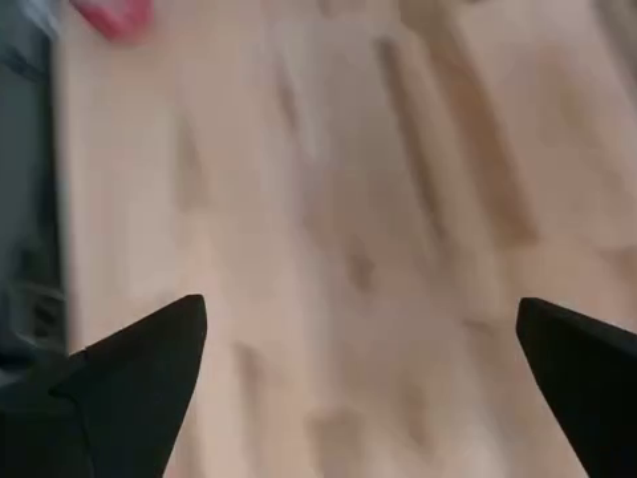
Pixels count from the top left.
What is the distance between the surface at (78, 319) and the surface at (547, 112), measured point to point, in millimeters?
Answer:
451mm
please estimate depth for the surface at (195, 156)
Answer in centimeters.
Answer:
40.3cm
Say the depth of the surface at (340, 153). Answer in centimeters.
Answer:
39.1cm
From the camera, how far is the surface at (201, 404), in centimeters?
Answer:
34.5cm
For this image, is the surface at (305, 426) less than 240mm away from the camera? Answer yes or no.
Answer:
no
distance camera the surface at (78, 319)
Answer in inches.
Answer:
14.7in
